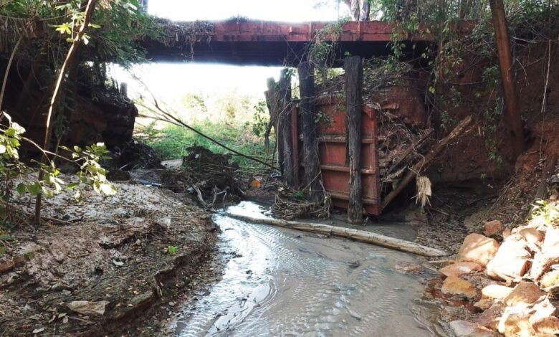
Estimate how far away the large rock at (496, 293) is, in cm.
360.4
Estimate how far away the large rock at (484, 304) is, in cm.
354.0
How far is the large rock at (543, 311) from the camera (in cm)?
281.1
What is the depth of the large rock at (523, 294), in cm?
329.3
